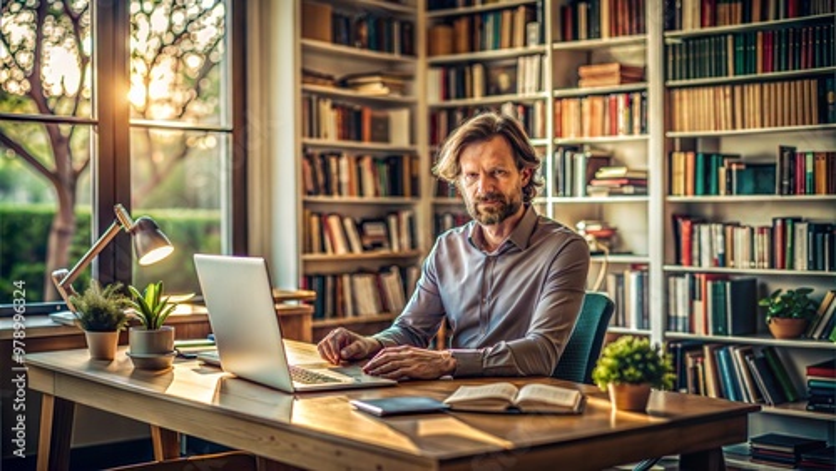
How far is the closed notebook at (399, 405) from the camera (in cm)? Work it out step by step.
Edges: (357, 409), (443, 402)
Actual size ≈ 18.0 cm
Size in the image = √((443 − 357)² + (409 − 402)²) = 86 px
Focal length ≈ 1100 px
Distance from the camera = focal length × actual size ÷ size in the image = 1100 × 18.0 ÷ 86 = 230.2 cm
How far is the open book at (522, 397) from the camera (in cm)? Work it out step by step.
Edges: (448, 397), (584, 399)
Actual size ≈ 28.3 cm
Size in the image = √((584 − 448)² + (399 − 397)²) = 136 px
Distance from the camera = focal length × actual size ÷ size in the image = 1100 × 28.3 ÷ 136 = 228.9 cm
